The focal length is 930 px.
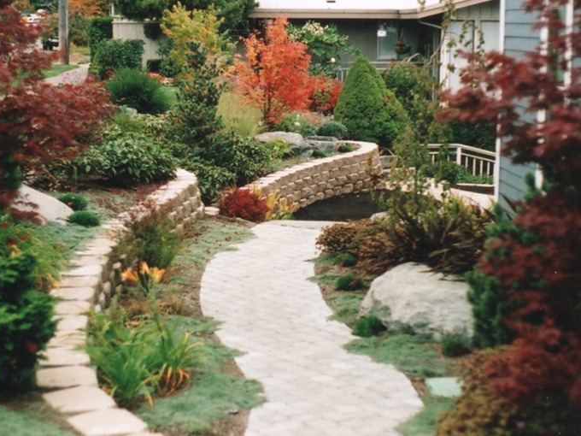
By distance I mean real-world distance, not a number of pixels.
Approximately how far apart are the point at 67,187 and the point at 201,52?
16.0 ft

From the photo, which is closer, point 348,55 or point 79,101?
point 79,101

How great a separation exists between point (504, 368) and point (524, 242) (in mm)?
1210

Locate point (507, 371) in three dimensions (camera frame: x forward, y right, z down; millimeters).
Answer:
(4833, 1123, 793)

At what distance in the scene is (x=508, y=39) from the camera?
9674 millimetres

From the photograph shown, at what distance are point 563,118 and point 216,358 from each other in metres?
3.82

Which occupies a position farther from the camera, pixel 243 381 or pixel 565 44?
pixel 243 381

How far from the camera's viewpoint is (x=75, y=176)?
11.9m

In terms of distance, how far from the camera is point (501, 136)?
4726 millimetres

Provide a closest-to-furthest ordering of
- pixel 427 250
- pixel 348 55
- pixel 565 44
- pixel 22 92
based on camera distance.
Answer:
1. pixel 565 44
2. pixel 22 92
3. pixel 427 250
4. pixel 348 55

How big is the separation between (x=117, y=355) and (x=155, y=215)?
3516mm

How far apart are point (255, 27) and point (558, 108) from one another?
100.0ft

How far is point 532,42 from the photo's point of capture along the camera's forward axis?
29.1 ft

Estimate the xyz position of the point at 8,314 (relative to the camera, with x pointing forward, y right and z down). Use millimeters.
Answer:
(5693, -1730, 591)

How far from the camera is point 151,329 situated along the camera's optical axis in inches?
285

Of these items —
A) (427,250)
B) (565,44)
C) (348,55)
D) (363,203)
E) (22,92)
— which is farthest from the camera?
(348,55)

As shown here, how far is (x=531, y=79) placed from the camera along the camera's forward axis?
4509mm

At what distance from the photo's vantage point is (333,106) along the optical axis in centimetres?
2412

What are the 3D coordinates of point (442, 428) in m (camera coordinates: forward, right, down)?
(5.09, 0.83, 1.15)

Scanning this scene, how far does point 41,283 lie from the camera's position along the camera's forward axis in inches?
309

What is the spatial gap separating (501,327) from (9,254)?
4.19 metres

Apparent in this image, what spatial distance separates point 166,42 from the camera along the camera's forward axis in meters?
33.6

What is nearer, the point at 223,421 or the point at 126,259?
the point at 223,421
